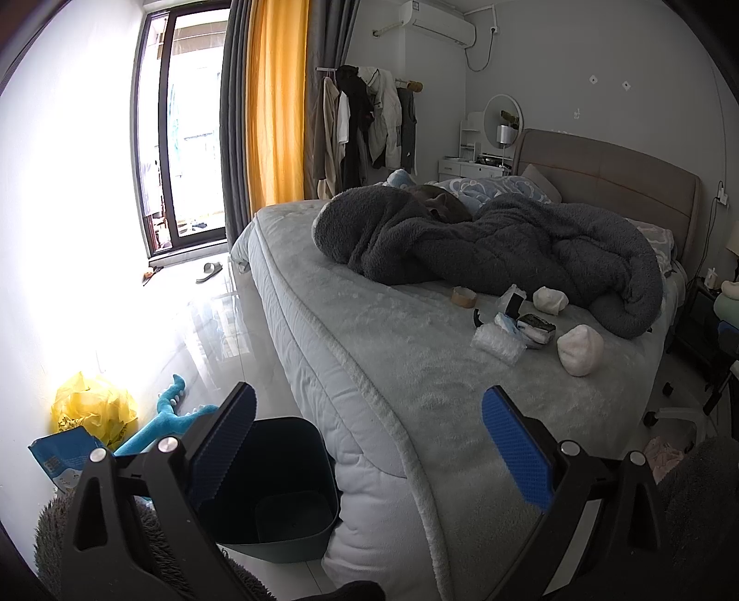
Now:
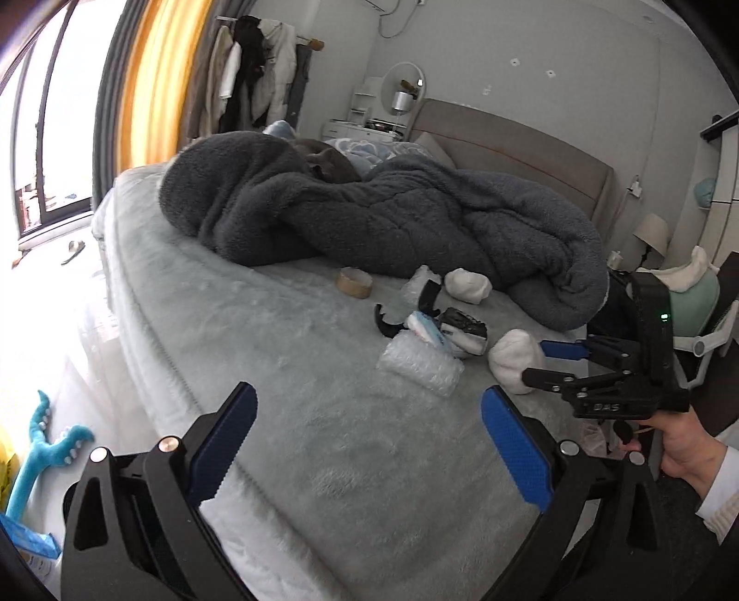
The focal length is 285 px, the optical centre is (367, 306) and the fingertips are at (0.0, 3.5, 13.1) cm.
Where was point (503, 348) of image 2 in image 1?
[566, 339]
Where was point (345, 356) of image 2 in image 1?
[450, 339]
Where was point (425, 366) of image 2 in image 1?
[499, 344]
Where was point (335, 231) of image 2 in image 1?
[449, 261]
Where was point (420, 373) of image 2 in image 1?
[496, 348]
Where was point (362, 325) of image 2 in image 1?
[465, 324]
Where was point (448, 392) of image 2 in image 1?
[513, 361]
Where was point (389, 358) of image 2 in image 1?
[477, 338]
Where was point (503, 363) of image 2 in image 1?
[564, 350]
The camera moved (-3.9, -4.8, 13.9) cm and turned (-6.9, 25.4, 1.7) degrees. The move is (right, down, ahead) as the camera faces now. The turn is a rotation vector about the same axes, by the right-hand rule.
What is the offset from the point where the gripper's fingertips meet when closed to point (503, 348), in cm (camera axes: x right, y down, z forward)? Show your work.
In image 1: (566, 339)
Lens distortion: too large to triangulate
Estimated depth ≈ 26.8 cm
Right of the camera ≈ 14.1 cm
Down from the camera ≈ 4.4 cm
Offset = (right, down, depth) - fingertips = (14.1, 4.4, 26.8) - (0.0, 3.5, 13.1) = (14.1, 0.9, 13.7) cm
Would the fingertips close on that exact spot? no
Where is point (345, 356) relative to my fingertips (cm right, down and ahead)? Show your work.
In image 1: (450, 339)
Lens distortion: small
With the camera's turn undone = (450, 339) rotated by (6.9, -25.4, -1.7) degrees = (321, 303)
Disparity in y = 303 - 356 = -53 px
Pixels from centre = 303 - 306 = -3 px
Depth = (focal length · move down - pixels from centre · move ahead) / disparity = (285 · (-4.8) - (-3) · 13.9) / (-53) = (-1368 - (-41.7)) / (-53) = -1326.3 / (-53) = 25.0 cm
Right of the camera = (x - centre x) · depth / focal length = (345 - 367) · 25.0 / 285 = -1.9 cm
Down from the camera = (y - centre y) · depth / focal length = (356 - 306) · 25.0 / 285 = 4.4 cm
Offset = (right, down, depth) - fingertips = (-1.9, 4.4, 25.0) - (0.0, 3.5, 13.1) = (-1.9, 0.9, 11.9) cm
Would the fingertips close on that exact spot? no
